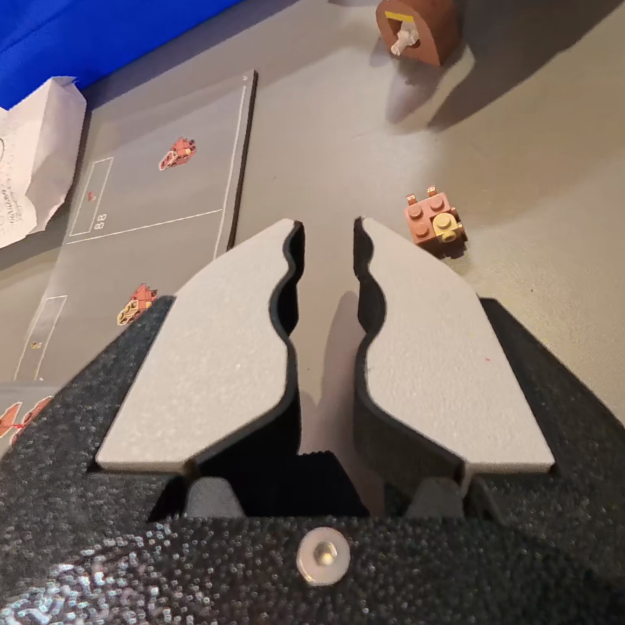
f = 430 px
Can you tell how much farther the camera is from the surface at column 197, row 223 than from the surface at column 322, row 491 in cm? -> 6.7
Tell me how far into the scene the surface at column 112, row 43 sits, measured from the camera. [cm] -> 29.3
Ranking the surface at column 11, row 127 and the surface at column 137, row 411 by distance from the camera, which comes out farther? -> surface at column 11, row 127
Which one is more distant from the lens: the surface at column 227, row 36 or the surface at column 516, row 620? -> surface at column 227, row 36
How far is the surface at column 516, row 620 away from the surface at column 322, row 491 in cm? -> 11.0
